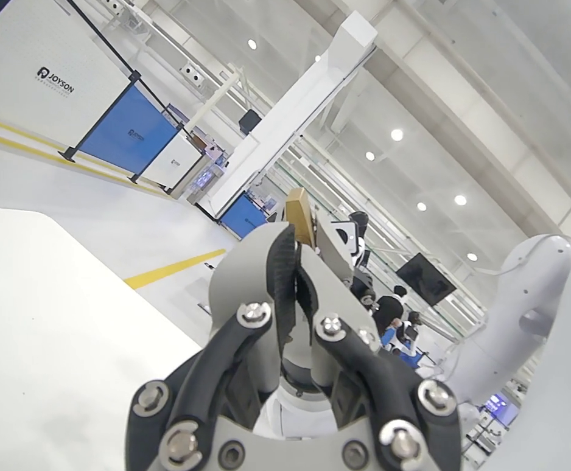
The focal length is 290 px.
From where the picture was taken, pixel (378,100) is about 22 feet away.
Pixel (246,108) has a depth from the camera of 24 feet.
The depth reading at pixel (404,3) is 18 feet.
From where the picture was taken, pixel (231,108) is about 24 feet away.
